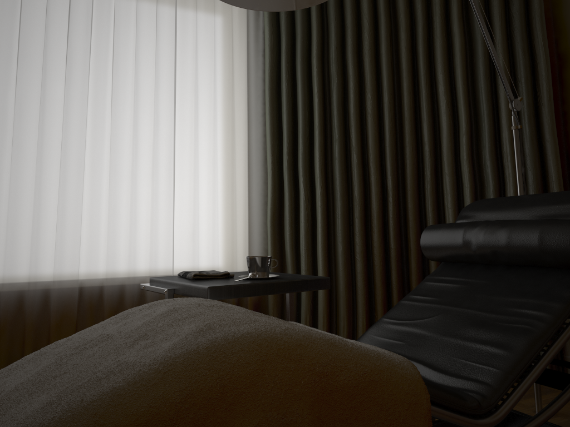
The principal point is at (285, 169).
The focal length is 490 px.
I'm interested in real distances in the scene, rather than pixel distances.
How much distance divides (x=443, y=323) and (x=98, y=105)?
1956 mm

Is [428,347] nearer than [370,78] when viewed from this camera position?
Yes

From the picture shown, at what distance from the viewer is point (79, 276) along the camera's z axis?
2.40m

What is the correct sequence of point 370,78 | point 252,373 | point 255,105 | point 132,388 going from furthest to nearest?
point 255,105, point 370,78, point 252,373, point 132,388

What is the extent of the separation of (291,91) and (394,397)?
2.12 metres

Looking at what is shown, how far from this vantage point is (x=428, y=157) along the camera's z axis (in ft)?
8.44

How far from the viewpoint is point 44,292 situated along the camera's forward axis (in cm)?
232

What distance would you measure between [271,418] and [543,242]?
910 mm

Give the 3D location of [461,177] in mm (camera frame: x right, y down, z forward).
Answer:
(921, 44, 2572)

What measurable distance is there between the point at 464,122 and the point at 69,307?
2.14 m

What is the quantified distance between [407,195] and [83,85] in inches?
69.4

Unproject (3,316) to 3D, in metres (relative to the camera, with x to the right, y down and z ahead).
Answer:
(-1.26, 0.66, 2.20)

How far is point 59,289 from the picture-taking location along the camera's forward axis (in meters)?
2.31

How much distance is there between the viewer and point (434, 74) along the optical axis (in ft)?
8.80

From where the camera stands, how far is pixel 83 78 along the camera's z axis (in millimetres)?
2501

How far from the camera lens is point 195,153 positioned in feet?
8.85

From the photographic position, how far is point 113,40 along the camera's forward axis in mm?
2597

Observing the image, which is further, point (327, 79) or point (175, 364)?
point (327, 79)

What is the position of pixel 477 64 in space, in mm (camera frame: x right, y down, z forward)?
(996, -540, 2538)

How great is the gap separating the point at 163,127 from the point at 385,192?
1.25m

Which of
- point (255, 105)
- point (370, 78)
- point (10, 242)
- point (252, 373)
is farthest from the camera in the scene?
point (255, 105)

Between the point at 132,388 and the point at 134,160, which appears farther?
the point at 134,160

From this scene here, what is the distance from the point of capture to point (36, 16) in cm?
246
